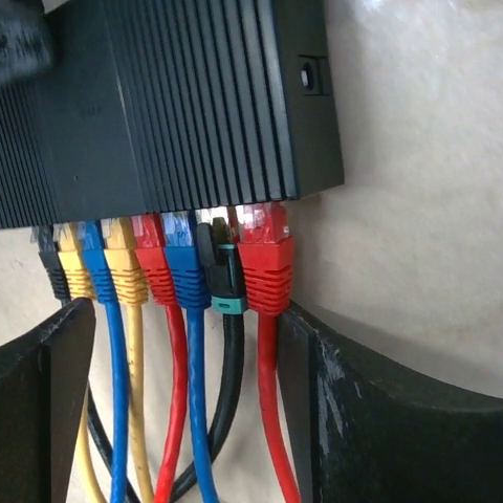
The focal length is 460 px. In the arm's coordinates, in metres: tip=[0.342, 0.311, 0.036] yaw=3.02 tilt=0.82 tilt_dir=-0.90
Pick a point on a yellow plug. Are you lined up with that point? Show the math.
Yellow plug: pixel (66, 230)
Spot straight below the gripper: (189, 333)
Error right in the picture ~ -0.048 m
Error up in the picture ~ 0.031 m
Picture right, in the arm's axes = (cos(yaw), sin(yaw)) = (cos(3.02), sin(3.02)) = (-0.993, 0.121)
Picture up, in the arm's axes = (-sin(yaw), cos(yaw)) = (-0.121, -0.993)
Move = error right * picture right + error up * picture up = -0.048 * (-0.993, 0.121) + 0.031 * (-0.121, -0.993) = (0.044, -0.037) m
New position = tip + move = (0.342, 0.311) + (0.044, -0.037) = (0.386, 0.274) m
Length of the move = sqrt(0.044**2 + (-0.037)**2) = 0.057 m
Lined up (within 0.02 m)? 0.057 >= 0.02, so no
